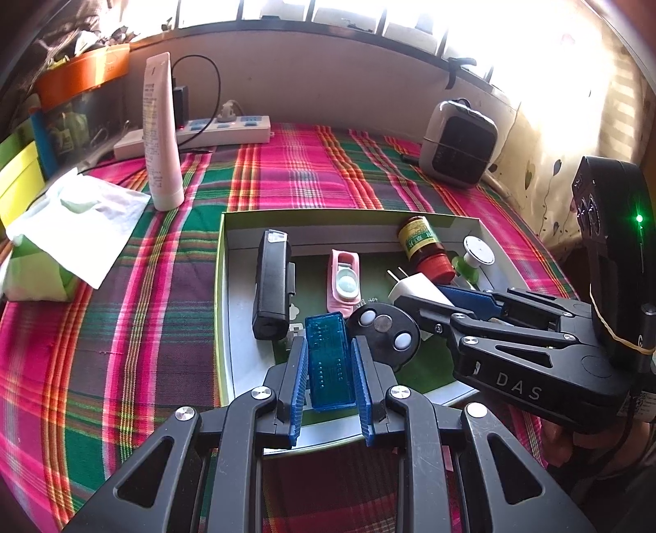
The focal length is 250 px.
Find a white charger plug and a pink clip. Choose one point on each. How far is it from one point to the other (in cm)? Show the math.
White charger plug: pixel (417, 285), depth ≈ 15.9 cm
Pink clip: pixel (342, 291), depth ≈ 14.8 cm
Difference across the image ≈ 5.1 cm
Depth difference = 15.9 − 14.8 = 1.1 cm
Distance = √(difference across the image² + depth difference²) = √(5.1² + 1.1²) = 5.2 cm
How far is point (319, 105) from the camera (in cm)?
42.3
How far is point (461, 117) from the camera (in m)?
0.27
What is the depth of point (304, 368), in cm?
10.2
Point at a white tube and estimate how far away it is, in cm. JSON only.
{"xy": [160, 146], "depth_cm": 15.1}
